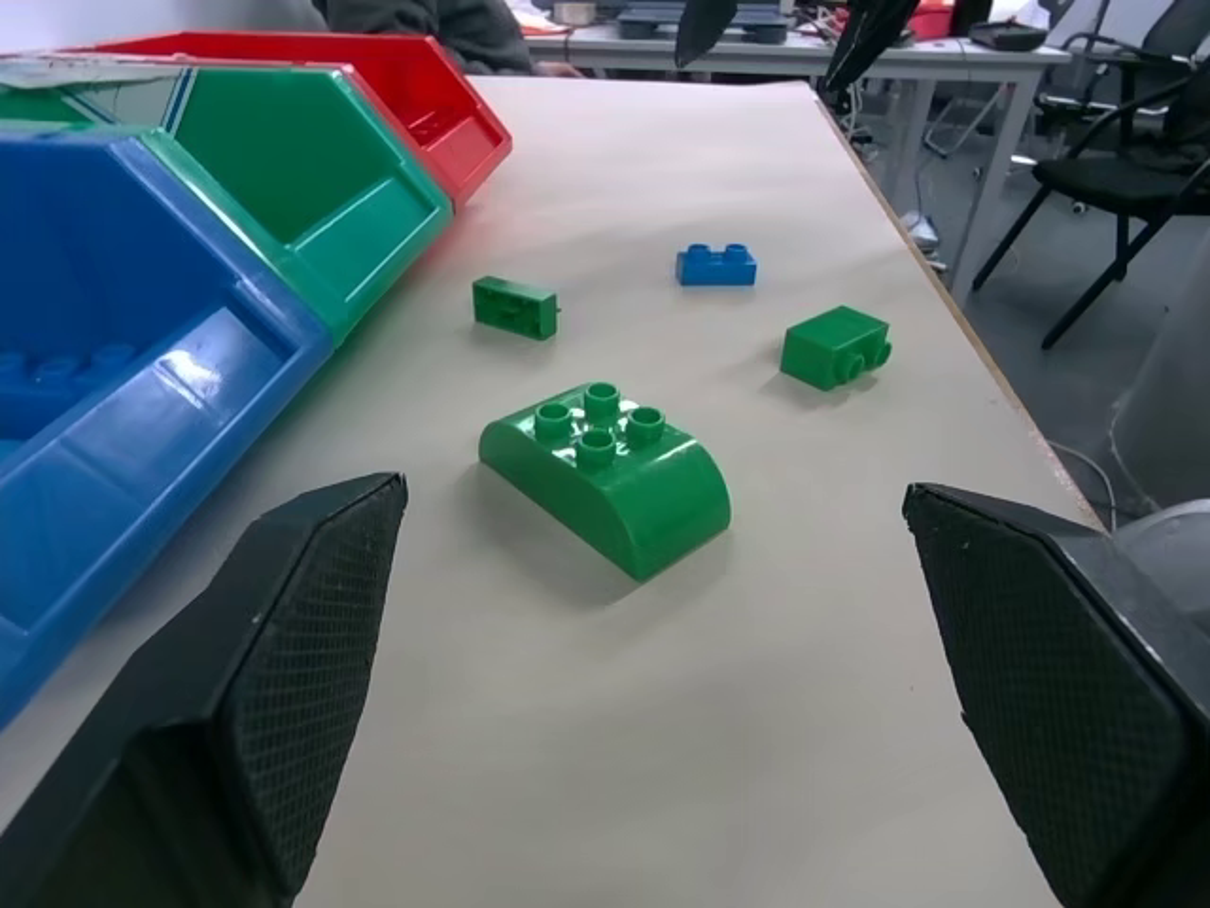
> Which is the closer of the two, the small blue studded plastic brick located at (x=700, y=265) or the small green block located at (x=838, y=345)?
small green block
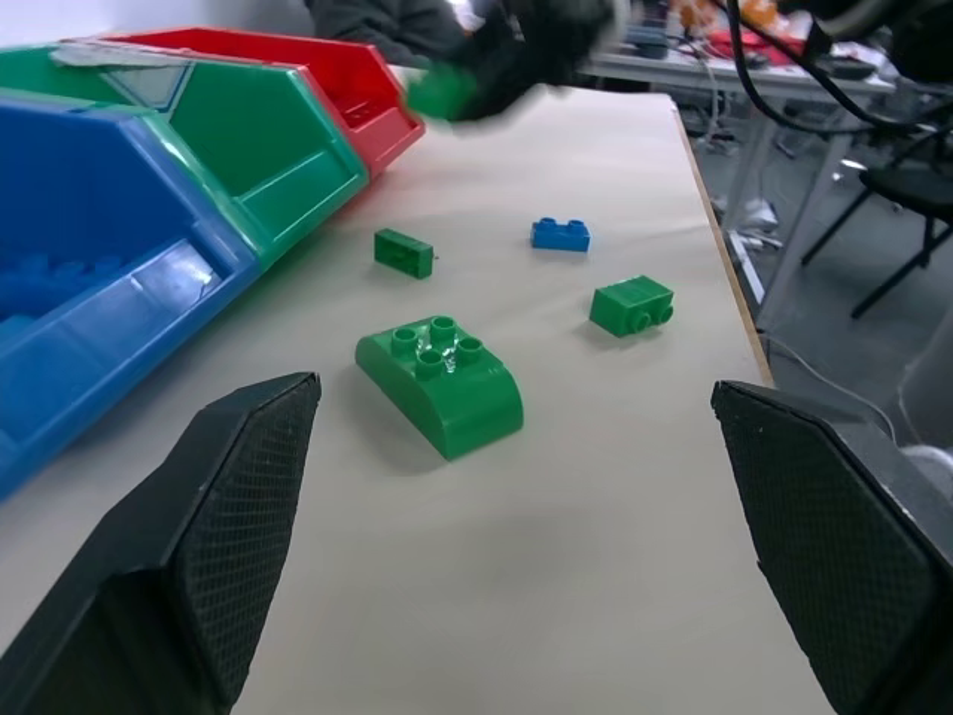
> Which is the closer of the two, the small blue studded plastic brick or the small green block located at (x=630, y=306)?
small green block
